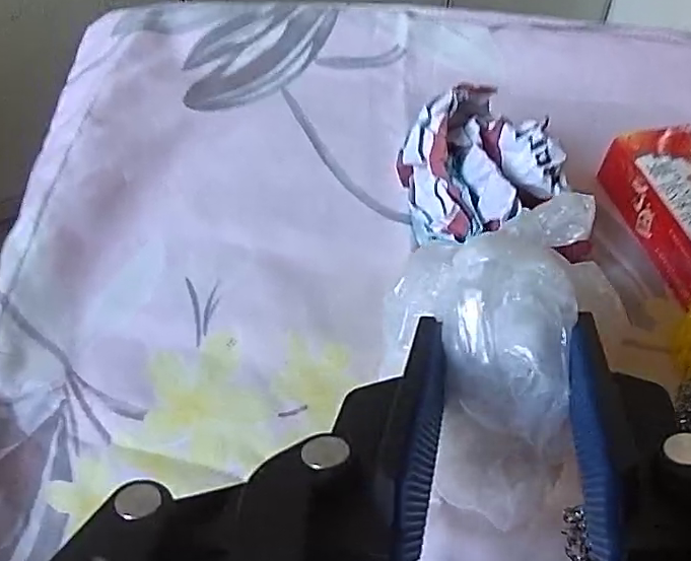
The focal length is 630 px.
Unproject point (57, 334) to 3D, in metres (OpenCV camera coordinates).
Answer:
(-0.098, 0.021, 0.196)

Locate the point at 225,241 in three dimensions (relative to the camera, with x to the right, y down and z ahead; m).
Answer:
(-0.043, -0.013, 0.223)

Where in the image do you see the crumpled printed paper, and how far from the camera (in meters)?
(478,165), 0.183 meters

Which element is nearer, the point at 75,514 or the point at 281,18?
the point at 75,514

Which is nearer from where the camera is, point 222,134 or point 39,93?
point 222,134

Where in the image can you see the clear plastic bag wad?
(503,353)

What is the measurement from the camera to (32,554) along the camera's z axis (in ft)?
0.51

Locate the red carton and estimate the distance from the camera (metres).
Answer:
(666, 201), 0.203 metres

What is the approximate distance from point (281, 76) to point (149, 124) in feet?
0.21

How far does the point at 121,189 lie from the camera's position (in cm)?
23.5

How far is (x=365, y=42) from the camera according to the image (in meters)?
0.28

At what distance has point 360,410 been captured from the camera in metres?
0.10

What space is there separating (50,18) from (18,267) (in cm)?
56.5

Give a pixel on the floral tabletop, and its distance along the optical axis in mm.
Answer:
(158, 201), 234 mm

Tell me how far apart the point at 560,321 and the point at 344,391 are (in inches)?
3.48

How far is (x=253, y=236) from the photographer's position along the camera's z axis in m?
0.22

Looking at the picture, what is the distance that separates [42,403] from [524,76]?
24.3 cm

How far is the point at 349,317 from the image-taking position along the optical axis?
206 mm

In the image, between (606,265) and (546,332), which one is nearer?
(546,332)

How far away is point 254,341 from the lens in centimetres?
20.0

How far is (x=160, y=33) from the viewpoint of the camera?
280mm
